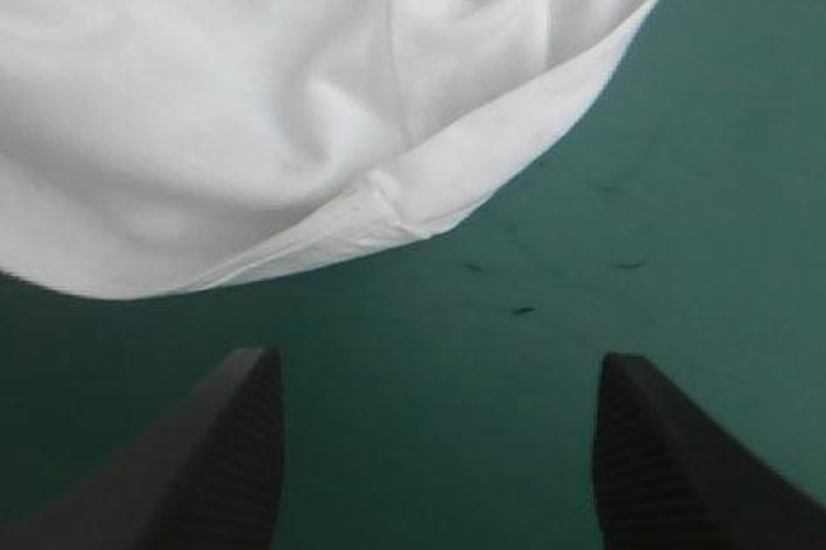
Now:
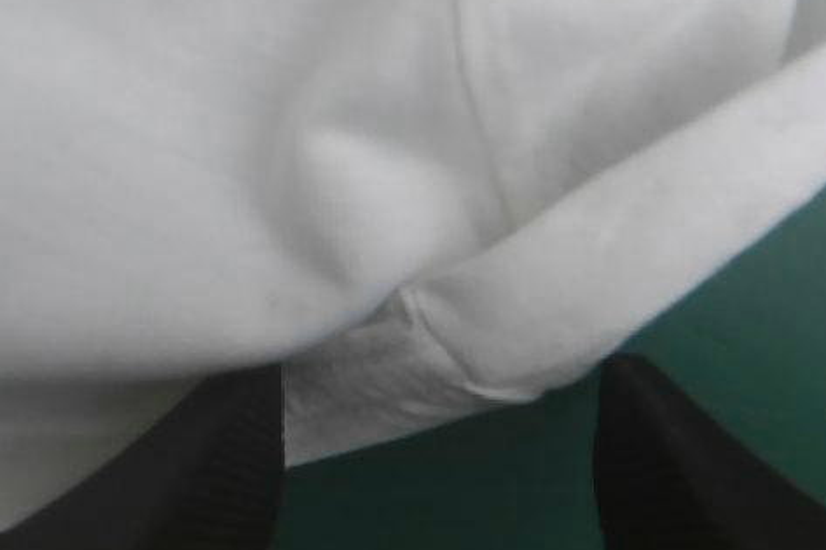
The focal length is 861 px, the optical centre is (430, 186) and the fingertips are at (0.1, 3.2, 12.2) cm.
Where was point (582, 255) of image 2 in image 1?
[462, 151]
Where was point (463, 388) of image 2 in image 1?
[397, 226]
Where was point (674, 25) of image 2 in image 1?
[490, 44]
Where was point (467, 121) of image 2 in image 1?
[392, 81]
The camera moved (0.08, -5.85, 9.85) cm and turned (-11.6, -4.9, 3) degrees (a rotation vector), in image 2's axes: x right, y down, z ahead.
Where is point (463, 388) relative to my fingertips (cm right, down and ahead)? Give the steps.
Same point in image 1: (397, 226)
Lens distortion: small
Without the rotation = (397, 226) rotated by (11.6, 4.9, -3) degrees = (468, 50)
Shift in y = 50 - 388 = -338 px
Pixels from centre = 50 - 186 = -136 px
Depth = (focal length * move down - pixels from centre * move ahead) / shift = (861 * (-5.85) - (-136) * 9.85) / (-338) = (-5036.85 - (-1339.6)) / (-338) = -3697.25 / (-338) = 10.9 cm
Right of the camera = (x - centre x) * depth / focal length = (463 - 430) * 10.9 / 861 = 0.4 cm
Down from the camera = (y - centre y) * depth / focal length = (388 - 186) * 10.9 / 861 = 2.6 cm
From the fingertips = (right, down, depth) - fingertips = (0.4, 2.6, 10.9) - (0.1, 3.2, 12.2) = (0.3, -0.6, -1.3) cm
Between the fingers? maybe
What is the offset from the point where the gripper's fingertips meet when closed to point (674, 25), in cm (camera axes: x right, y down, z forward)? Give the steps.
Same point in image 1: (490, 44)
Lens distortion: small
Without the rotation = (490, 44) rotated by (11.6, 4.9, -3) degrees = (558, -152)
Shift in y = -152 - 25 = -177 px
Pixels from centre = -152 - 186 = -338 px
Depth = (focal length * move down - pixels from centre * move ahead) / shift = (861 * (-5.85) - (-338) * 9.85) / (-177) = (-5036.85 - (-3329.3)) / (-177) = -1707.55 / (-177) = 9.6 cm
Right of the camera = (x - centre x) * depth / focal length = (674 - 430) * 9.6 / 861 = 2.7 cm
Down from the camera = (y - centre y) * depth / focal length = (25 - 186) * 9.6 / 861 = -1.8 cm
From the fingertips = (right, down, depth) - fingertips = (2.7, -1.8, 9.6) - (0.1, 3.2, 12.2) = (2.6, -5.0, -2.6) cm
Between the fingers? no
